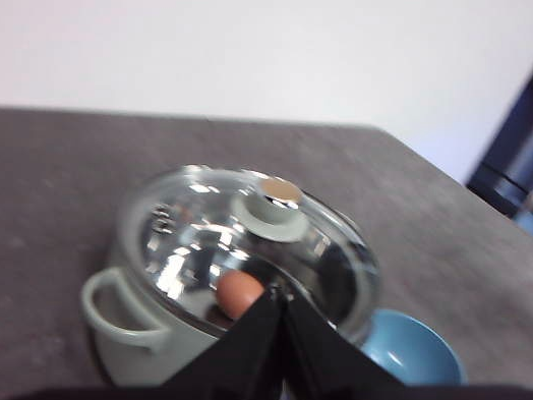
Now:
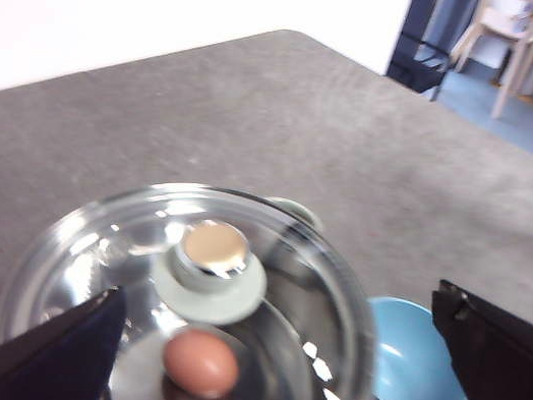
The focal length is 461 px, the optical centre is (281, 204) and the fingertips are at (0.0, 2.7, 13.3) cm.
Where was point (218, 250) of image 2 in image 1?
[280, 194]
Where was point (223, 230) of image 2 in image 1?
[288, 186]
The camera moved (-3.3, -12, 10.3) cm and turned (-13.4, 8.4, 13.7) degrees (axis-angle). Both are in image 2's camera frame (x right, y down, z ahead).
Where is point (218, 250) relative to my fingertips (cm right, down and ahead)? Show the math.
Match in image 1: (280, 194)
Lens distortion: small
With the camera's turn undone = (280, 194) rotated by (13.4, -8.4, -13.7) degrees = (195, 93)
Parallax in y = 93 - 250 = -157 px
Pixels from centre = 93 - 204 = -111 px
Depth = (focal length × move down - pixels from centre × move ahead) / parallax = (461 × (-12) - (-111) × 10.3) / (-157) = (-5532 - (-1143.3)) / (-157) = -4388.7 / (-157) = 28.0 cm
Right of the camera = (x - centre x) × depth / focal length = (218 - 281) × 28.0 / 461 = -3.8 cm
Down from the camera = (y - centre y) × depth / focal length = (250 - 204) × 28.0 / 461 = 2.8 cm
Offset = (right, down, depth) - fingertips = (-3.8, 2.8, 28.0) - (0.0, 2.7, 13.3) = (-3.8, 0.1, 14.7) cm
Would closing now pinch that exact spot? no
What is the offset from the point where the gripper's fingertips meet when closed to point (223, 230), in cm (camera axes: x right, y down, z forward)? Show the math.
Match in image 1: (288, 186)
Lens distortion: small
With the camera's turn undone = (288, 186) rotated by (13.4, -8.4, -13.7) degrees = (201, 82)
Parallax in y = 82 - 230 = -148 px
Pixels from centre = 82 - 204 = -122 px
Depth = (focal length × move down - pixels from centre × move ahead) / parallax = (461 × (-12) - (-122) × 10.3) / (-148) = (-5532 - (-1256.6)) / (-148) = -4275.4 / (-148) = 28.9 cm
Right of the camera = (x - centre x) × depth / focal length = (223 - 281) × 28.9 / 461 = -3.6 cm
Down from the camera = (y - centre y) × depth / focal length = (230 - 204) × 28.9 / 461 = 1.6 cm
Offset = (right, down, depth) - fingertips = (-3.6, 1.6, 28.9) - (0.0, 2.7, 13.3) = (-3.6, -1.1, 15.6) cm
Would closing now pinch that exact spot? no
